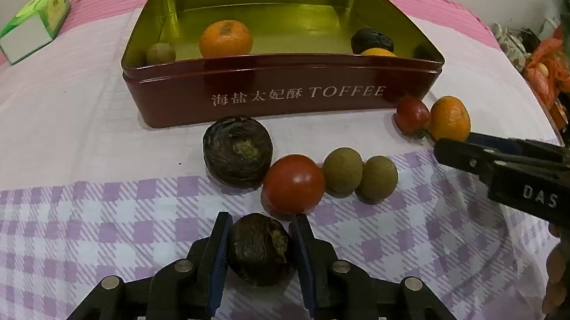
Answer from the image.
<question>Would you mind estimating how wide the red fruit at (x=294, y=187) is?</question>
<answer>30 mm</answer>
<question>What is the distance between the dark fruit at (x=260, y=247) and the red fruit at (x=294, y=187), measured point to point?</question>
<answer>33 mm</answer>
